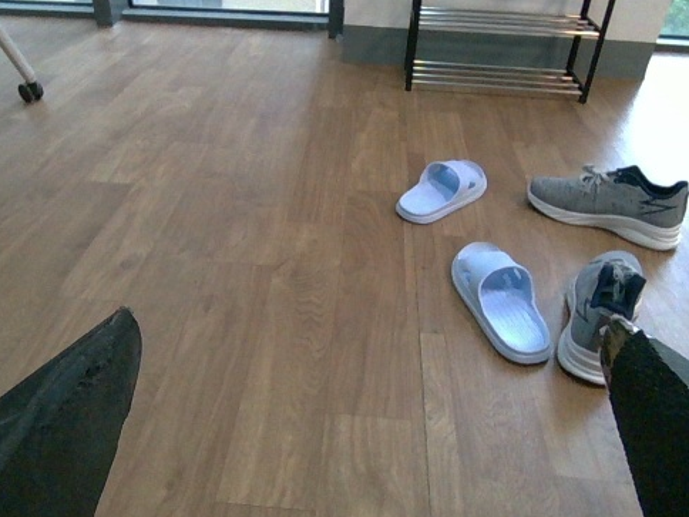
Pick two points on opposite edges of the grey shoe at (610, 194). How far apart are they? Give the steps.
Actual size ≈ 10.7 cm
Endpoints: (601, 227), (619, 169)
Size in the image = √((619 - 601)² + (227 - 169)²) = 61 px
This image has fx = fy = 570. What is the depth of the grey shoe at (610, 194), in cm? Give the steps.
Depth = focal length × actual size / size in the image = 570 × 10.7 / 61 = 100.0 cm
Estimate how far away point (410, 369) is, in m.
0.73
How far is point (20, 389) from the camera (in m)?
0.08
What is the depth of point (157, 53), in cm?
188.3
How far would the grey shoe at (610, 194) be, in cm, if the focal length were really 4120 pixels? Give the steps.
Depth = focal length × actual size / size in the image = 4120 × 10.7 / 61 = 722.7 cm
